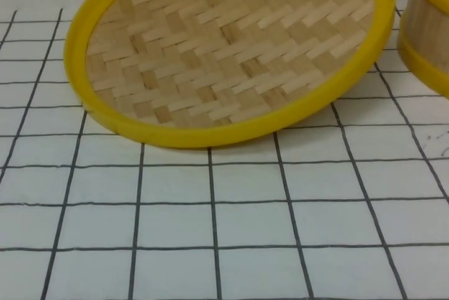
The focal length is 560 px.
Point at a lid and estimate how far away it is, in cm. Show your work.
Pixel: (228, 58)
Edges: (64, 66), (372, 66)
Size in pixels = 372 - 64 = 308 px
True size ~ 23.4 cm
Distance from the camera = focal length * true size / size in pixels = 560 * 23.4 / 308 = 42.5 cm
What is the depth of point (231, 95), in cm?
41.9
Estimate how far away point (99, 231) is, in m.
0.338
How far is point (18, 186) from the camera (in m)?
0.374
